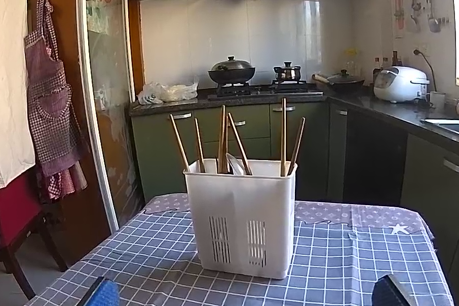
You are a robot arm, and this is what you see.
The basket at (x=242, y=216) is approximately 0.139 metres in width.
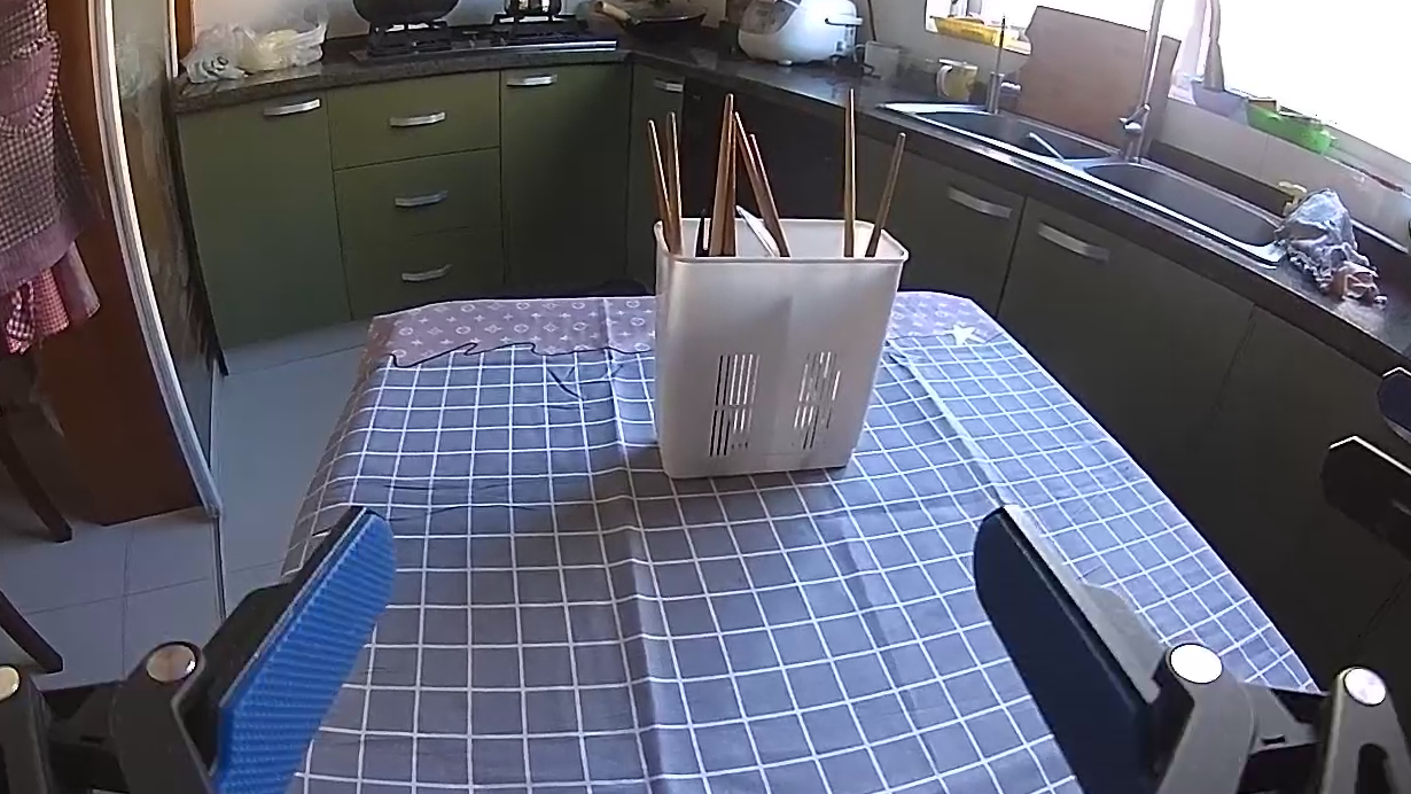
The white utensil holder at (x=768, y=348) is approximately 0.139 metres in width.
